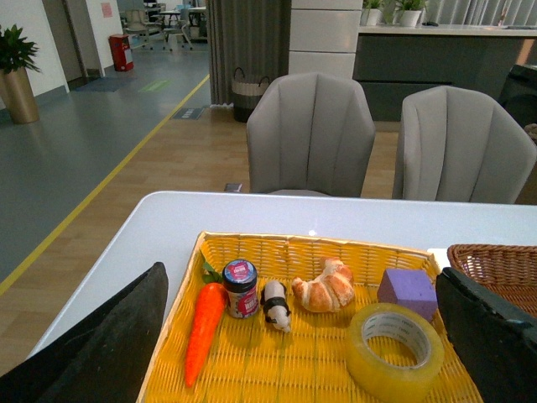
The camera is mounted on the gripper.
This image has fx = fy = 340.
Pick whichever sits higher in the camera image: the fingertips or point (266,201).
point (266,201)
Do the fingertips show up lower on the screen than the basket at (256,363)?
no
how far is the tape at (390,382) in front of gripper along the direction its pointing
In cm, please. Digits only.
14.5
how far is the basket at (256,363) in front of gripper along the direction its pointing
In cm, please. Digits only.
19.5
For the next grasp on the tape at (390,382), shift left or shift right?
right
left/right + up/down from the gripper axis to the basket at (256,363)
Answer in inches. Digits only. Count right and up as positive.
-0.9, -12.7
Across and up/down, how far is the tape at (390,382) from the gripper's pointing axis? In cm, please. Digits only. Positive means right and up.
12.8, -28.6
